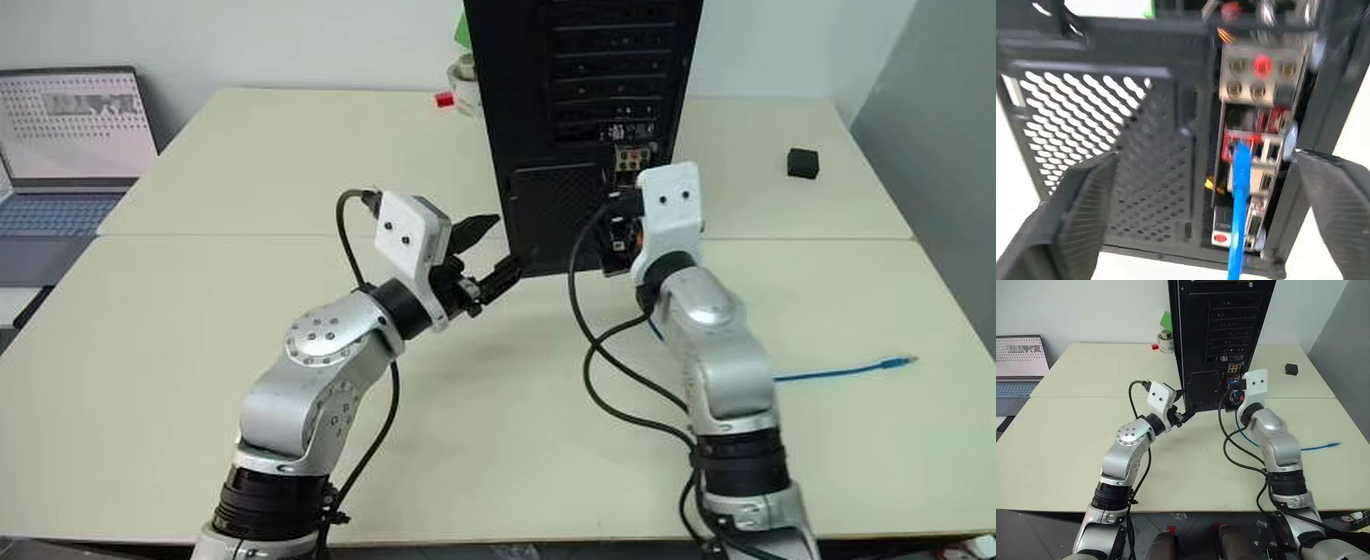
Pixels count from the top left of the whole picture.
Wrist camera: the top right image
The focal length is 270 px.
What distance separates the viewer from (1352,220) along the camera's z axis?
0.070 m

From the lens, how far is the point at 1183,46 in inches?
4.93

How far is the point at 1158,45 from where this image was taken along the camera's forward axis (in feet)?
0.415

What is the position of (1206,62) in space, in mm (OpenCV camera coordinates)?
(11, -37, 128)

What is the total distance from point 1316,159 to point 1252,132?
63 mm

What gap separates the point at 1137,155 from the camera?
166 mm

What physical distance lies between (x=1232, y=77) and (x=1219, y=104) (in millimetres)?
16

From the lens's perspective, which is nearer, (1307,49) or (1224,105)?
(1307,49)

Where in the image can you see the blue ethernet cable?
[1239,231]

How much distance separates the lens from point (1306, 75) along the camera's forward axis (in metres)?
0.126

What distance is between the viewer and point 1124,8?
0.395 ft

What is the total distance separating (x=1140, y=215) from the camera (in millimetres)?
199

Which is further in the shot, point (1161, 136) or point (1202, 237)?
point (1202, 237)

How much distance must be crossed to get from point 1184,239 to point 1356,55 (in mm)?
165

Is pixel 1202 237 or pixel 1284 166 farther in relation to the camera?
pixel 1202 237

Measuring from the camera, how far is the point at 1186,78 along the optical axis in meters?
0.134

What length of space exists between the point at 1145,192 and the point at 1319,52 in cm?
13.2

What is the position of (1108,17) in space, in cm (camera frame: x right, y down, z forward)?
(-3.4, -5.6, 12.0)
